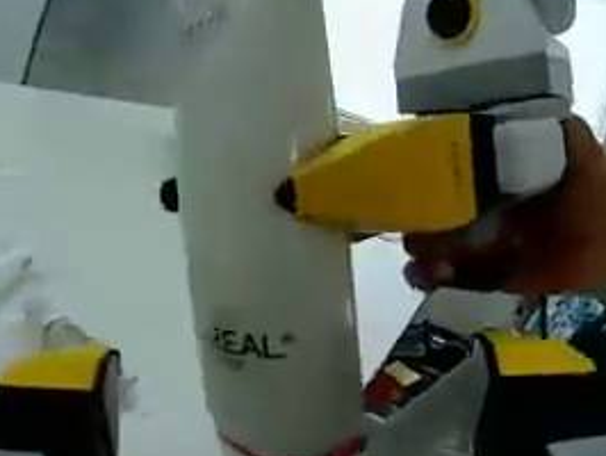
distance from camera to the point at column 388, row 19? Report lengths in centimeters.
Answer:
243.2 cm or so.
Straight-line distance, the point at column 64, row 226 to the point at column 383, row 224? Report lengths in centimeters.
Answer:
roughly 57.8 cm
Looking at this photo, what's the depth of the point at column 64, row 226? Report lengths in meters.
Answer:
Maybe 0.575 m.
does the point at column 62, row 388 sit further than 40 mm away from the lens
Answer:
Yes
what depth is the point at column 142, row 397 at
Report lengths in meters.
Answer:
The depth is 0.366 m.
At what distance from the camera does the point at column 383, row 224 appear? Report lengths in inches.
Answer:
Approximately 3.8 in.
